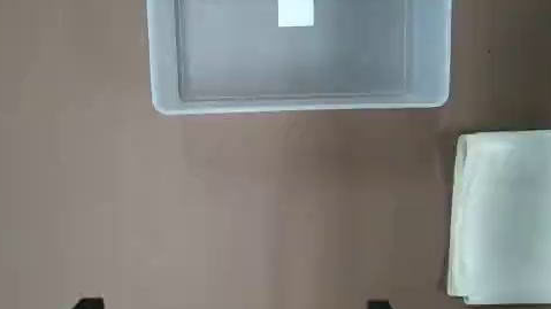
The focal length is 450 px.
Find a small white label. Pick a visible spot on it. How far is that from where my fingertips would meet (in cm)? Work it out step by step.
Where the fingertips would meet: at (238, 307), depth ~ 15.6 cm
Small white label: at (295, 9), depth ~ 57.1 cm
Ahead = object depth - fingertip depth = 57.1 - 15.6 = 41.5 cm
Right of the fingertips ~ 5.1 cm
Down from the fingertips ~ -24.7 cm
Distance = sqrt(ahead**2 + right**2 + down**2) = sqrt(41.5**2 + 5.1**2 + (-24.7)**2) = 48.6 cm
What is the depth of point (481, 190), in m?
0.593
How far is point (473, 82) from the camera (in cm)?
58.3
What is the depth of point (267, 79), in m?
0.585
